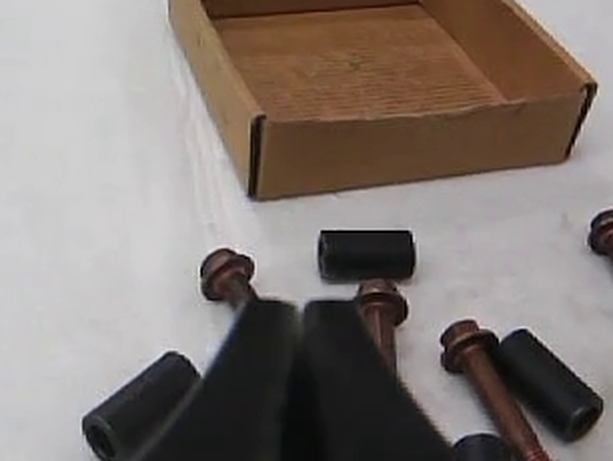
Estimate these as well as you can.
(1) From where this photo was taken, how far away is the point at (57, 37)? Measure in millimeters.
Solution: Approx. 462 mm.
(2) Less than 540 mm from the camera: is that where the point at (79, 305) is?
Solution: Yes.
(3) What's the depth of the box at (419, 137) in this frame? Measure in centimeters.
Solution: Approx. 38.6 cm.
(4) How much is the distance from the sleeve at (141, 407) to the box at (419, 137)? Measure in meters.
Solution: Approx. 0.160 m.
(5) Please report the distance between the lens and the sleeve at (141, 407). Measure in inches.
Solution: Approx. 11.2 in.
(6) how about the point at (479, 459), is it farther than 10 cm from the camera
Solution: Yes.
